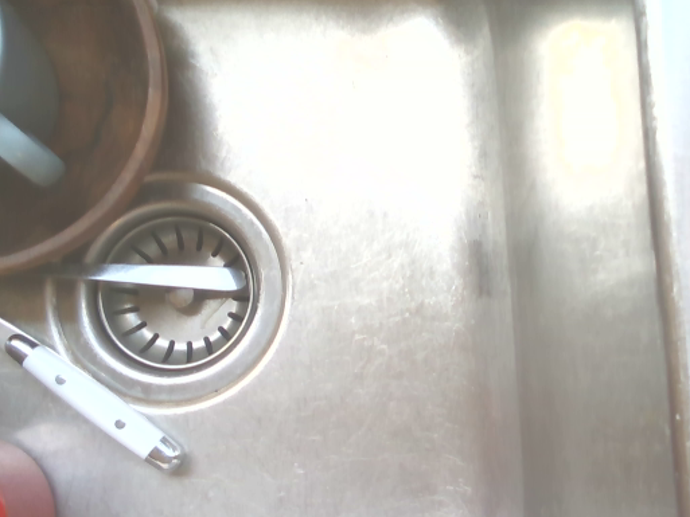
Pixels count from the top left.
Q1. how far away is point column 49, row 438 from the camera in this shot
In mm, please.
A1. 208 mm.

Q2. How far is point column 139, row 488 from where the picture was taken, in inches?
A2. 8 in.

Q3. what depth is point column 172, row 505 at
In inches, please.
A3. 8 in.

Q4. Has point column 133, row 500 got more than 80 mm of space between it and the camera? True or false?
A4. True.

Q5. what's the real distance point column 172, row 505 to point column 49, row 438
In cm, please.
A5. 4 cm.

